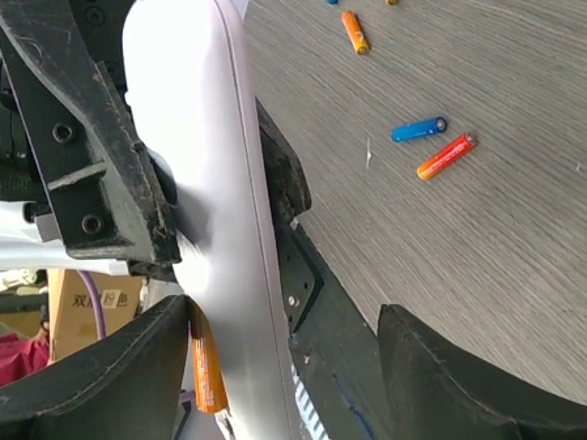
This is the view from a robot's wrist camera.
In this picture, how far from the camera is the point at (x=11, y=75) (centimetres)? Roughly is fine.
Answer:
16 centimetres.
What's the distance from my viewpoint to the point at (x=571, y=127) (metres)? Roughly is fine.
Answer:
0.25 metres.
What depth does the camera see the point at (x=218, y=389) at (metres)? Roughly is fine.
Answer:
0.15 metres.
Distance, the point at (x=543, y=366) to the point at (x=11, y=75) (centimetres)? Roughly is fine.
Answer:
26 centimetres.
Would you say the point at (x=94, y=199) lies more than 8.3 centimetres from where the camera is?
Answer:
Yes.
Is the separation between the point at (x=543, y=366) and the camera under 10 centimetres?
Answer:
No.
